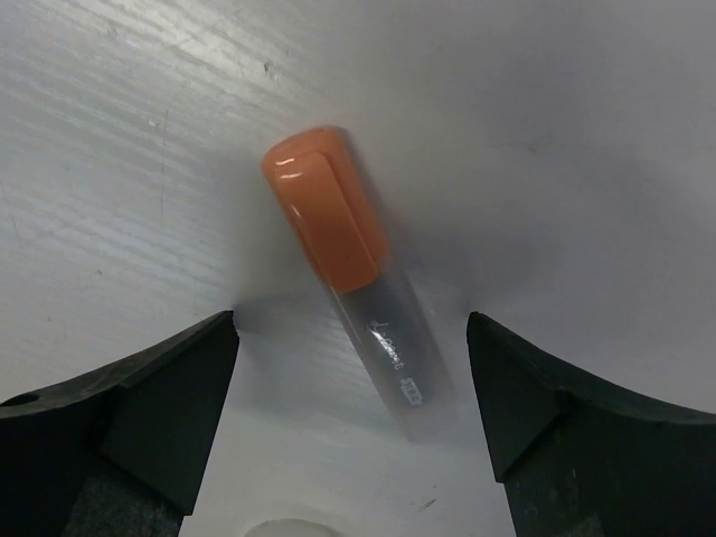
[request] Along the viewing direction, how far away is point column 549, row 369 (meters)?
[reply] 0.092 metres.
[request] Determine whether point column 145, row 518 or point column 371, row 130 is closer to the camera.
[reply] Point column 145, row 518.
[request] Next: point column 121, row 450 or point column 498, row 461, which is closer to the camera?
[reply] Point column 121, row 450.
[request] What's farther from the viewpoint: point column 255, row 326 or point column 606, row 423?
[reply] Point column 255, row 326.
[request] Distance between point column 145, row 518 and point column 549, row 369 please
Answer in meters.
[reply] 0.090 metres.
